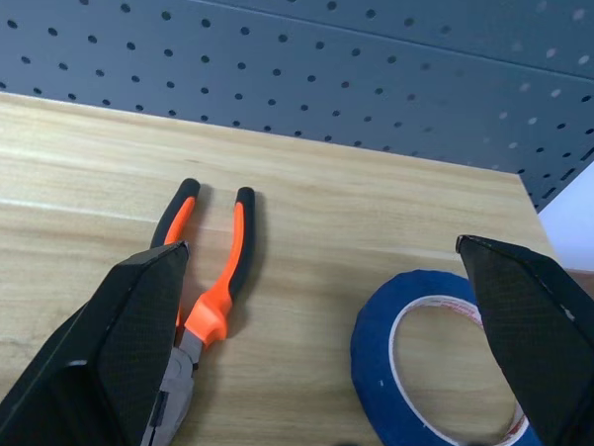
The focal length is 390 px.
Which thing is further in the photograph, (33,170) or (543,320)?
(33,170)

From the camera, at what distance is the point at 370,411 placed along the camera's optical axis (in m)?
0.180

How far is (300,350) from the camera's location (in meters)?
0.200

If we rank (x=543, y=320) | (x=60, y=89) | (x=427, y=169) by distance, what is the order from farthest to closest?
(x=427, y=169) → (x=60, y=89) → (x=543, y=320)

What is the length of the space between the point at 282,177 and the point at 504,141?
173 millimetres

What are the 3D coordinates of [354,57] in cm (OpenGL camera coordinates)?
(3.6, 10.4, -24.7)

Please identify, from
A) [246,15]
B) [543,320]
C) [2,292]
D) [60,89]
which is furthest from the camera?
[60,89]

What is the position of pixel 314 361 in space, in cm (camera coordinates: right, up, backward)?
(0.9, -7.0, -19.8)

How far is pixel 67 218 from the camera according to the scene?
22.3 cm

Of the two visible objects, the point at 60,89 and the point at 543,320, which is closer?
the point at 543,320

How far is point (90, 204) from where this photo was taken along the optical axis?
9.17 inches

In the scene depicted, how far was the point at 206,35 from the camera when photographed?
23.5cm

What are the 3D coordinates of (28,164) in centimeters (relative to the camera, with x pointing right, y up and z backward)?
(-17.2, 3.7, -24.3)

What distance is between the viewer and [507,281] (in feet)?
0.276

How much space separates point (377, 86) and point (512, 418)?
209 mm

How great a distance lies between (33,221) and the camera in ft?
0.716

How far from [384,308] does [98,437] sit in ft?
0.546

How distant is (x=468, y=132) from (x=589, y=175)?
0.133 m

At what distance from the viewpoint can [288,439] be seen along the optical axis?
0.174m

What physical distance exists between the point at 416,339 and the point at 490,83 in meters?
0.175

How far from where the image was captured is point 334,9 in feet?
0.737

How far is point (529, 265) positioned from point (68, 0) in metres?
0.265
